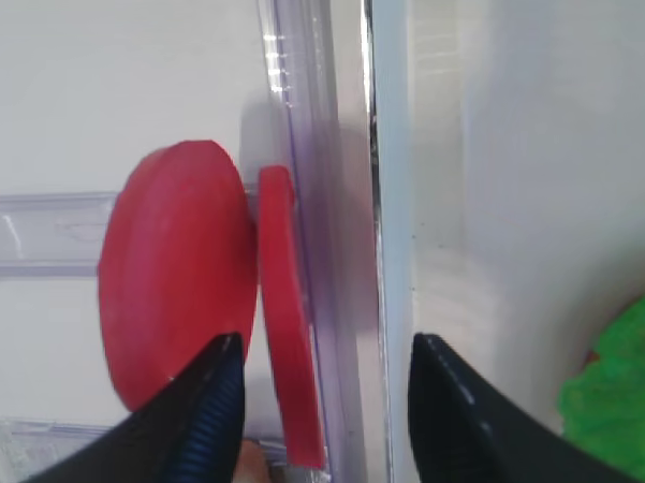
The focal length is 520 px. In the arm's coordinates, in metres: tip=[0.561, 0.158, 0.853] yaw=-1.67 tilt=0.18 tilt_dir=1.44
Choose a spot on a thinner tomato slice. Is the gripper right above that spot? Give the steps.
Thinner tomato slice: pixel (289, 353)
Where the gripper would land: (326, 354)
Offset right in the image: about -0.008 m
Offset up in the image: about 0.002 m
Image right, in the arm's axes = (cos(yaw), sin(yaw)) = (cos(-1.67), sin(-1.67)) = (-0.099, -0.995)
Image up, in the arm's axes = (-sin(yaw), cos(yaw)) = (0.995, -0.099)
Move = offset right * image right + offset up * image up = -0.008 * (-0.099, -0.995) + 0.002 * (0.995, -0.099) = (0.003, 0.008) m
New position = tip + move = (0.561, 0.158) + (0.003, 0.008) = (0.564, 0.166) m
Length of the move = sqrt(0.003^2 + 0.008^2) = 0.009 m
Lined up (within 0.02 m)? 0.009 < 0.02, so yes
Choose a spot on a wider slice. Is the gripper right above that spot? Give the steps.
Wider slice: pixel (177, 290)
Where the gripper would land: (326, 354)
Offset right in the image: about -0.038 m
Offset up in the image: about 0.010 m
Image right, in the arm's axes = (cos(yaw), sin(yaw)) = (cos(-1.67), sin(-1.67)) = (-0.099, -0.995)
Image up, in the arm's axes = (-sin(yaw), cos(yaw)) = (0.995, -0.099)
Move = offset right * image right + offset up * image up = -0.038 * (-0.099, -0.995) + 0.010 * (0.995, -0.099) = (0.014, 0.037) m
New position = tip + move = (0.561, 0.158) + (0.014, 0.037) = (0.575, 0.195) m
Length of the move = sqrt(0.014^2 + 0.037^2) = 0.040 m
Lined up (within 0.02 m)? 0.040 >= 0.02, so no
